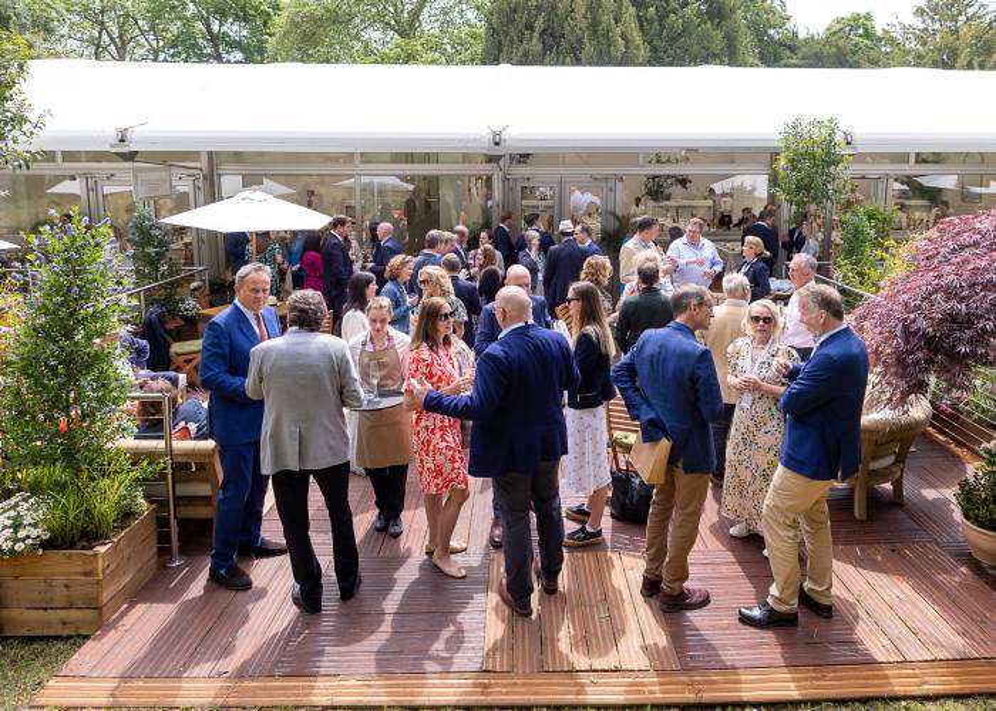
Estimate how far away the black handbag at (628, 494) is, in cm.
605.1
